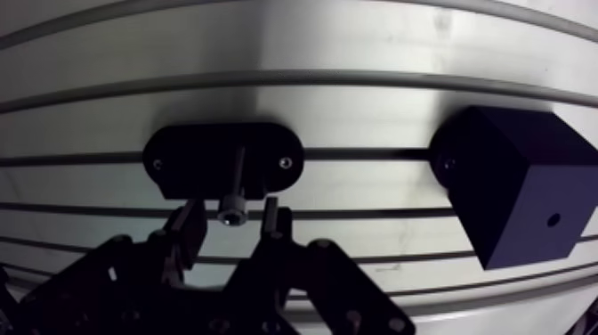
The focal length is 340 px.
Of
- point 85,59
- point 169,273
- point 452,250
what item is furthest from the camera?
point 452,250

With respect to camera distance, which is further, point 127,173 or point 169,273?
point 127,173

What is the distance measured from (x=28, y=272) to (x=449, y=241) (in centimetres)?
45.9

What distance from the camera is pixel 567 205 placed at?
0.481 ft

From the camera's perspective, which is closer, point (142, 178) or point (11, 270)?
point (142, 178)

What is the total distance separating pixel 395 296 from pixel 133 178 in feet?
0.82

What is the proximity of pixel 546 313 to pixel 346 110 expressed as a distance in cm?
37.9

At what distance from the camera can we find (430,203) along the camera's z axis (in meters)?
0.23

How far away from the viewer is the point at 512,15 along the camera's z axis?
16.1 cm

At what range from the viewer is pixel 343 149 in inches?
8.67

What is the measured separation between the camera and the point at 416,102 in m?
0.19

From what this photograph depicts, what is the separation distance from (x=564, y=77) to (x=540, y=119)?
0.134ft

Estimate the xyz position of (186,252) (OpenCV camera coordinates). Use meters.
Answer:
(-0.048, 0.033, 0.143)

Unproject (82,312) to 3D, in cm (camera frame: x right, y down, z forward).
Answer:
(-7.3, 4.7, 9.4)

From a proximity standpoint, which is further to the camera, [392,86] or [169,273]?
[392,86]

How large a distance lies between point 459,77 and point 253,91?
127 mm

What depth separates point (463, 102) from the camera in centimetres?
19.1

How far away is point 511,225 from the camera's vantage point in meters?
0.15

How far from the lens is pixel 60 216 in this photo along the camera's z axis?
251mm

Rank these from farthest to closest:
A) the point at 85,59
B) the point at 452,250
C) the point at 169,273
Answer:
the point at 452,250
the point at 85,59
the point at 169,273

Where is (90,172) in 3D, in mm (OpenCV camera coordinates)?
(-154, -3, 224)

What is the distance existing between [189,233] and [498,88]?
7.99 inches

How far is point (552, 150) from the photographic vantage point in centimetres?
14.5
